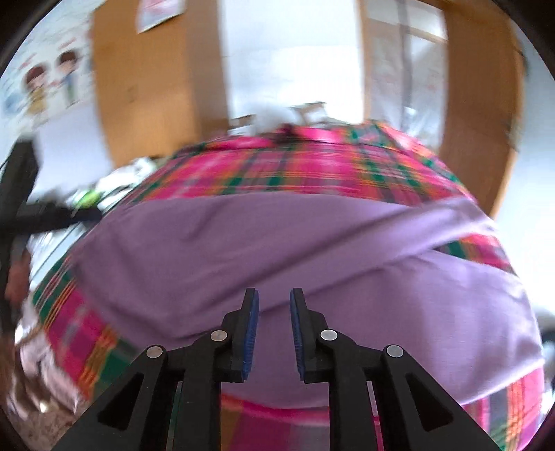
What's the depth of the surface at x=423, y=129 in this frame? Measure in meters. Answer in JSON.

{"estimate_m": 1.386}

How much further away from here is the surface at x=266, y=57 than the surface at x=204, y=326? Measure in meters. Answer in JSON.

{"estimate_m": 0.936}

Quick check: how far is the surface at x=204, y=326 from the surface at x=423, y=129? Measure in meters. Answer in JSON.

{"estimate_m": 2.103}

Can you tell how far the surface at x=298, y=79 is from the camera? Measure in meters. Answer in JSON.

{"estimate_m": 1.174}

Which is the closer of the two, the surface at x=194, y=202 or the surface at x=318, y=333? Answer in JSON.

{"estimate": "surface at x=318, y=333"}

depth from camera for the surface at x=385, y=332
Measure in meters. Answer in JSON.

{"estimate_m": 0.143}

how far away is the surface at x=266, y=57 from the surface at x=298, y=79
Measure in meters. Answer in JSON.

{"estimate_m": 0.285}

